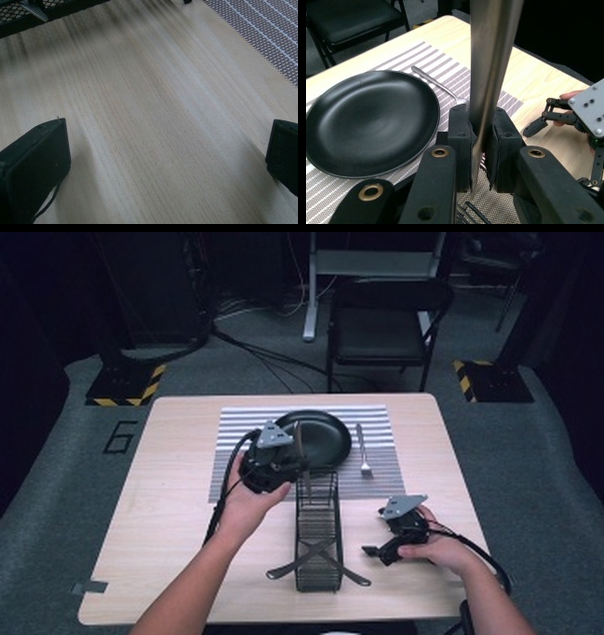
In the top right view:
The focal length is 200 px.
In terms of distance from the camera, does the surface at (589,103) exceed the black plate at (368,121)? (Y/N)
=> N
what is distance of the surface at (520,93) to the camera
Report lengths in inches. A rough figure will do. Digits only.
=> 16
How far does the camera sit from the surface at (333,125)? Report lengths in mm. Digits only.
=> 328
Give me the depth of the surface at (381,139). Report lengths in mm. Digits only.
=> 318
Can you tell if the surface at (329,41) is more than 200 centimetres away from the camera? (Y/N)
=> N
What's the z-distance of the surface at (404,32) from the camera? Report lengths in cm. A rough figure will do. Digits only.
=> 154
